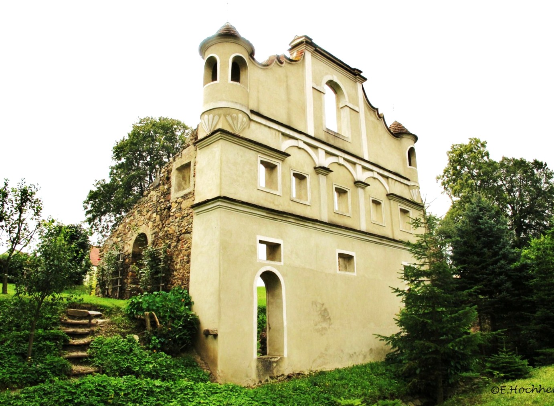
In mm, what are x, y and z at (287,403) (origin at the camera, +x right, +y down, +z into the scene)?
(228, 4309, 9297)

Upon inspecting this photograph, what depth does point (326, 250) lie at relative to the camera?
14117 mm

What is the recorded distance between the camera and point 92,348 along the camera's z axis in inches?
369

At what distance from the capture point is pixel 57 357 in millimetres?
8508

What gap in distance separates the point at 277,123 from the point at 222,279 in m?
5.58

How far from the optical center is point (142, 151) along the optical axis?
28.9m

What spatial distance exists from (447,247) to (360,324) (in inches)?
152

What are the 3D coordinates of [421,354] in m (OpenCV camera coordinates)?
(3.87, 4.05, 11.55)

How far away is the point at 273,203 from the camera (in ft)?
42.4

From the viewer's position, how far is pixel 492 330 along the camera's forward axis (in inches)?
766

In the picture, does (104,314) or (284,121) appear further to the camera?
(284,121)

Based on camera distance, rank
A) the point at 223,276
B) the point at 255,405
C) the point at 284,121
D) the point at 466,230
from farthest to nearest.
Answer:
the point at 466,230 > the point at 284,121 > the point at 223,276 > the point at 255,405

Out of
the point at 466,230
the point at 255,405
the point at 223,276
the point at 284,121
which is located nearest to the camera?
the point at 255,405

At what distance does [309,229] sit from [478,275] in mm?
9715

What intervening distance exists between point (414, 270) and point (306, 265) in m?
3.17

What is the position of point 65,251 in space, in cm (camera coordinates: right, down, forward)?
(-435, 100, 888)

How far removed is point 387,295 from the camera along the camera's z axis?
1638 cm

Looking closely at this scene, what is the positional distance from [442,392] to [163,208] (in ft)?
32.8

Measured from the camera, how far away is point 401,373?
11617 millimetres

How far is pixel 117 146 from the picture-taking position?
29656 mm

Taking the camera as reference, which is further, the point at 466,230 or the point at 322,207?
the point at 466,230

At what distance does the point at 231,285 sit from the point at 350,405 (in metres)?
4.09
